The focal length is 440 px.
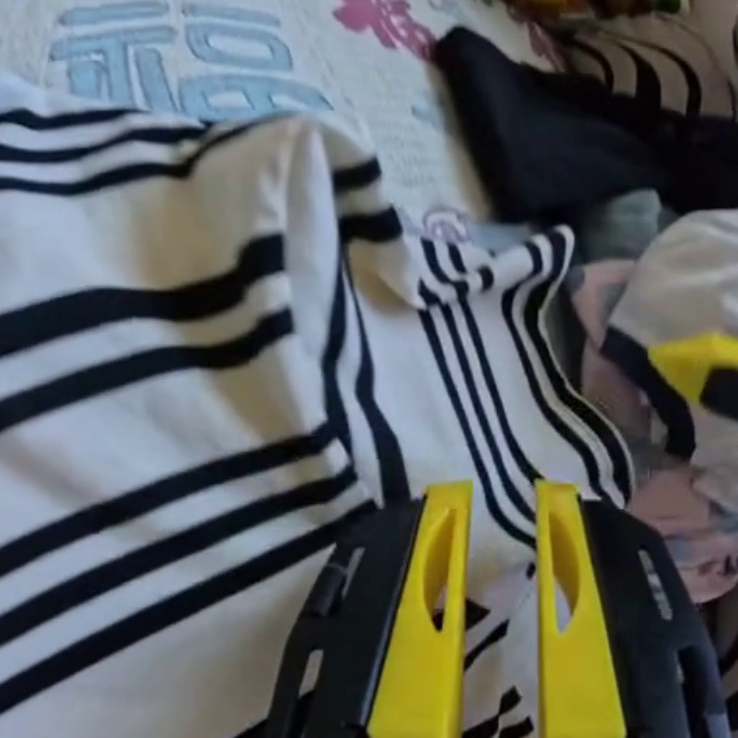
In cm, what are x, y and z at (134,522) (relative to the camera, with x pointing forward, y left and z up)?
(11.5, 6.9, -3.8)

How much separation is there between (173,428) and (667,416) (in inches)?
10.26

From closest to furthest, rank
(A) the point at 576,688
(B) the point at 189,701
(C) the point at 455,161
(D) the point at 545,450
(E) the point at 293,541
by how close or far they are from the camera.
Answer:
(A) the point at 576,688 < (B) the point at 189,701 < (E) the point at 293,541 < (D) the point at 545,450 < (C) the point at 455,161

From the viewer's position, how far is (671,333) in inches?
8.96

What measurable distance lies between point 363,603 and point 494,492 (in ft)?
0.40

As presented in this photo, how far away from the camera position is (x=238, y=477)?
0.14 m

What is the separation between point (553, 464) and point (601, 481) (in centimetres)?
4.2

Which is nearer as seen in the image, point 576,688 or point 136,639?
point 576,688

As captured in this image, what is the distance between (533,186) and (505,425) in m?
0.18

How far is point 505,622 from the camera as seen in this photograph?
0.504 feet

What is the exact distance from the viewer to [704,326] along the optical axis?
21.5 cm

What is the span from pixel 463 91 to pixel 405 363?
25.1cm

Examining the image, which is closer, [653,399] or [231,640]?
[231,640]

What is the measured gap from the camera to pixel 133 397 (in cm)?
12.9

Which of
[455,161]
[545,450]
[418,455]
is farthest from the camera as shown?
[455,161]

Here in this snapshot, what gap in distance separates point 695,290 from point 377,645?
0.915ft

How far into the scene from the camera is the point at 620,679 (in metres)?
0.05

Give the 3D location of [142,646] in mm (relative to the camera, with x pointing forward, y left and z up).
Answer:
(100, 68, -69)

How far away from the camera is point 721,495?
0.20 metres

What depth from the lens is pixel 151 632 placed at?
0.10 m

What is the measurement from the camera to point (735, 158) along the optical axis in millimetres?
321

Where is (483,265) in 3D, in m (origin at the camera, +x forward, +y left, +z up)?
(0.232, -0.059, 0.057)

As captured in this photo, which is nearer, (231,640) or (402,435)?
(231,640)
